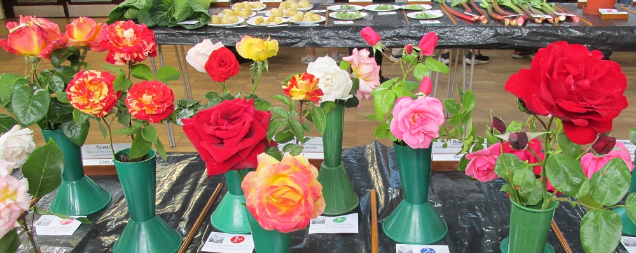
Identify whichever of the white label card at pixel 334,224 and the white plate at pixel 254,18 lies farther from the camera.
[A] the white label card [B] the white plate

B

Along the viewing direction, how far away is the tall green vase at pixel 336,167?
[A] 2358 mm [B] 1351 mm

B

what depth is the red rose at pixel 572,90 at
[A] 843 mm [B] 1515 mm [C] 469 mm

A

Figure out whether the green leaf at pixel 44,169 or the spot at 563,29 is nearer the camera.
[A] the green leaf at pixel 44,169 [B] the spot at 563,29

A

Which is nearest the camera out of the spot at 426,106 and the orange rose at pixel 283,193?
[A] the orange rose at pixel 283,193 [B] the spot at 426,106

A

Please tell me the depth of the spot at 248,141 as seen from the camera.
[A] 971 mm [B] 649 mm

A

